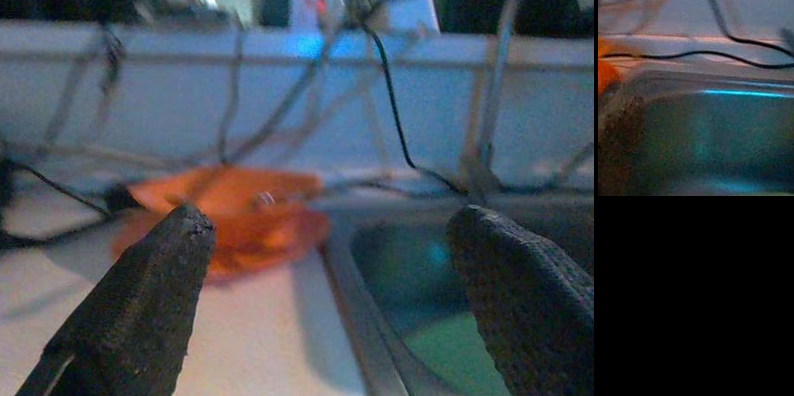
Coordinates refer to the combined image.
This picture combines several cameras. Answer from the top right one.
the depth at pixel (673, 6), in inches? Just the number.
19.8
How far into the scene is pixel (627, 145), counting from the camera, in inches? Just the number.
3.5
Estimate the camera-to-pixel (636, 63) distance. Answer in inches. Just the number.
21.4
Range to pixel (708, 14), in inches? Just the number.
19.3
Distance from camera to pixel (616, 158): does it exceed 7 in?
no
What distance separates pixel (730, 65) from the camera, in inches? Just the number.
19.8
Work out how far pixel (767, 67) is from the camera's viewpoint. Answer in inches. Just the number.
18.9
